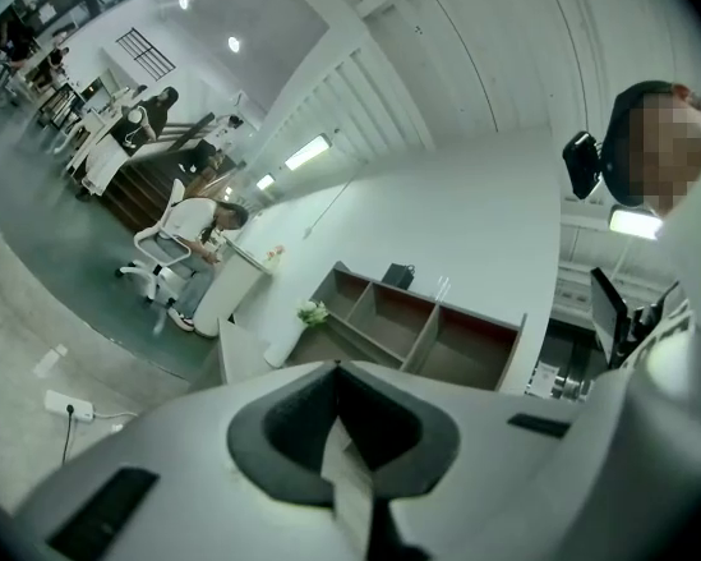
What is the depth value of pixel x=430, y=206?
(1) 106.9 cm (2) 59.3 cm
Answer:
(1)
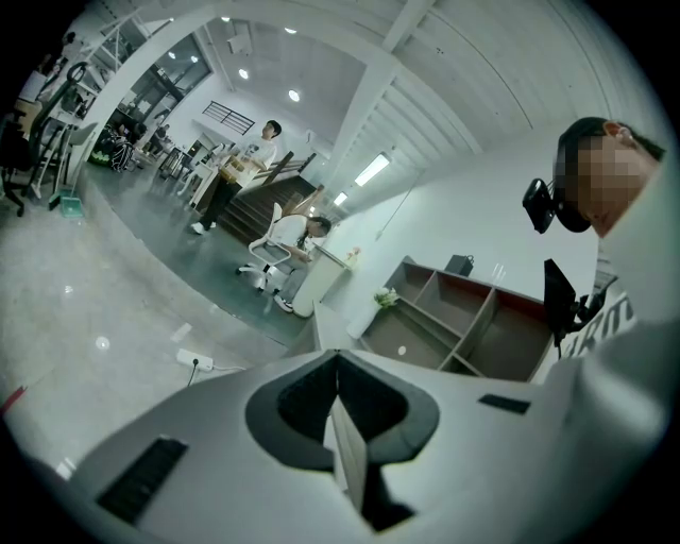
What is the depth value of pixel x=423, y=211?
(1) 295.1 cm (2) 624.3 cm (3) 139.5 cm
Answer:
(3)
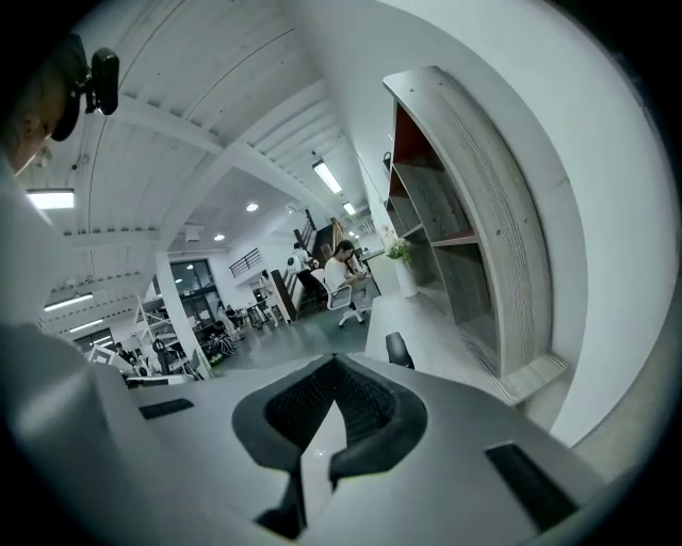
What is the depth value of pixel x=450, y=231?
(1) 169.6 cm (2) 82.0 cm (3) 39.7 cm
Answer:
(3)
